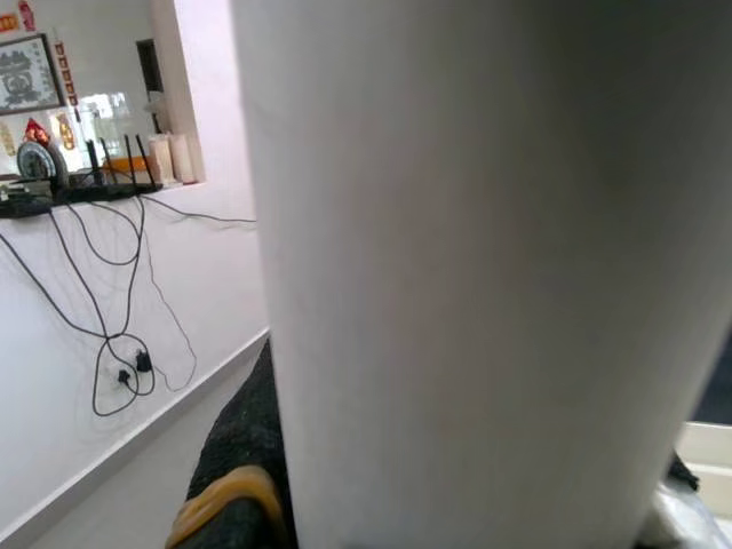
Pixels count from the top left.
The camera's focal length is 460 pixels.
Query: Tell me the distance from the camera to the point at (x=312, y=277). Use a full sentence.
Result: The point at (x=312, y=277) is at a depth of 5.8cm.
Query: Find the distance between the point at (x=318, y=301) and the camera. Use a full sentence.
Result: The point at (x=318, y=301) appears at a camera distance of 5.8cm.
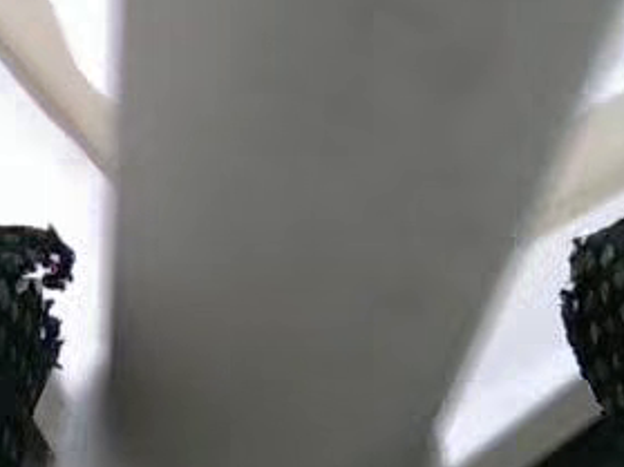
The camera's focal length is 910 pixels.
Query: Tell me the distance from the camera to the point at (x=108, y=403). Use a full sentence.
Result: The point at (x=108, y=403) is at a depth of 9.3cm.
Query: Find the distance between the point at (x=148, y=280) and the camera. Use a full sentence.
Result: The point at (x=148, y=280) appears at a camera distance of 8.3cm.
